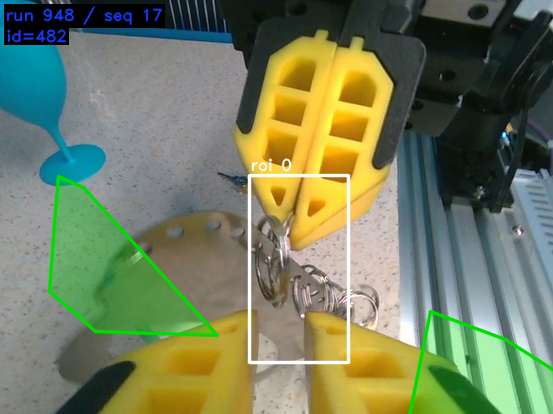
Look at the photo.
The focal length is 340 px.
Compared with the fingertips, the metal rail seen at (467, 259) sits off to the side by 17.1 centimeters to the right.
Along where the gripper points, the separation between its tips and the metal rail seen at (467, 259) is 18.8 centimeters.
